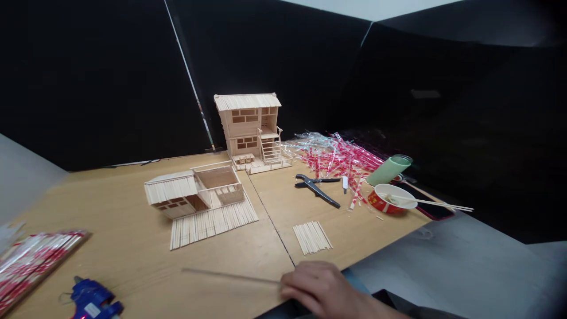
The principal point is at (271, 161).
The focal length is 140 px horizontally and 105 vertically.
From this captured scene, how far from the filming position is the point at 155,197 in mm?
312

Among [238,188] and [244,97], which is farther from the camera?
[244,97]

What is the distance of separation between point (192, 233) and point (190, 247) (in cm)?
3.9

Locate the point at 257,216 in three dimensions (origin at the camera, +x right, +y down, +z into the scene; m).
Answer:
(-0.039, 0.207, 0.397)

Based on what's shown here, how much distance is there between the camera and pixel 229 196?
397 mm

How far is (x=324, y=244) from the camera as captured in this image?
0.342 meters

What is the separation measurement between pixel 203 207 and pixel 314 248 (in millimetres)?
330

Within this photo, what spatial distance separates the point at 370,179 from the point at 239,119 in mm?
562

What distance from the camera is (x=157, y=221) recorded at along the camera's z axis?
37.3cm

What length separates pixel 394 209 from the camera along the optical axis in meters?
0.407

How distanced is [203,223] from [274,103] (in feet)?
1.740

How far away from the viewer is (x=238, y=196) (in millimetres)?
410

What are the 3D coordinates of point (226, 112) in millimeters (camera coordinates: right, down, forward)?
(-141, -203, 442)

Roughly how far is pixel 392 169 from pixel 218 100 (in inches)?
24.64

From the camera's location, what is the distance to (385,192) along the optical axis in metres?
0.433

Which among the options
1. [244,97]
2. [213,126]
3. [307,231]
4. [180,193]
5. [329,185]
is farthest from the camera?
[213,126]

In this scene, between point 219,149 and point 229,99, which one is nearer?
point 229,99

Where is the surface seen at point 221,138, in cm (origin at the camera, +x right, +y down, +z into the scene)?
(-21.5, -13.2, 61.9)

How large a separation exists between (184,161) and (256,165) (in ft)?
1.039

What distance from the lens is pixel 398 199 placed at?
0.419m

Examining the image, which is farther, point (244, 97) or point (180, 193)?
point (244, 97)

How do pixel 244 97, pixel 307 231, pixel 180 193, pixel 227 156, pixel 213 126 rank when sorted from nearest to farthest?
pixel 180 193, pixel 307 231, pixel 244 97, pixel 213 126, pixel 227 156

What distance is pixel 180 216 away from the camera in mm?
387
